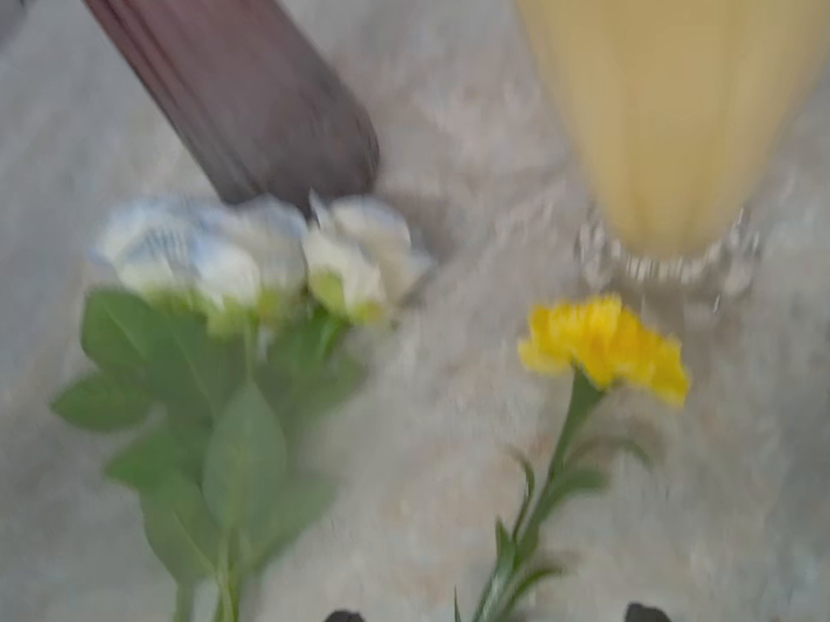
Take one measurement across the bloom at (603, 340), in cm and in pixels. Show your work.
Real span: about 7.5 cm
Endpoints: (530, 321), (681, 362)
Span in pixels = sqrt((681 - 530)^2 + (362 - 321)^2) = 156 px
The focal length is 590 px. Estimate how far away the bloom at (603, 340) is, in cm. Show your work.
Depth = focal length * real span / span in pixels = 590 * 7.5 / 156 = 28.4 cm
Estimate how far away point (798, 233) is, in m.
0.31
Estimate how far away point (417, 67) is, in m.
0.43
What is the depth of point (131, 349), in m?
0.34
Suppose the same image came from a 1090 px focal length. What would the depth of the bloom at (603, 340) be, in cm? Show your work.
Depth = focal length * real span / span in pixels = 1090 * 7.5 / 156 = 52.4 cm
